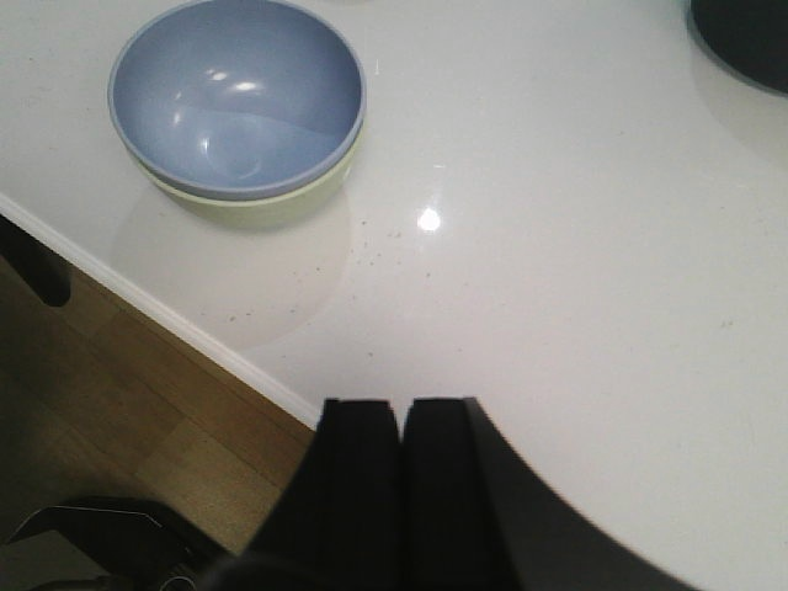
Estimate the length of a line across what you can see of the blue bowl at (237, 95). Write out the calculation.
True span ~ 13.1 cm
Opposite edges: (108, 100), (365, 100)
Span in pixels = 365 - 108 = 257 px
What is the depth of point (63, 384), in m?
1.103
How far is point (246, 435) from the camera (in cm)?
107.6
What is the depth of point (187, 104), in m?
0.367
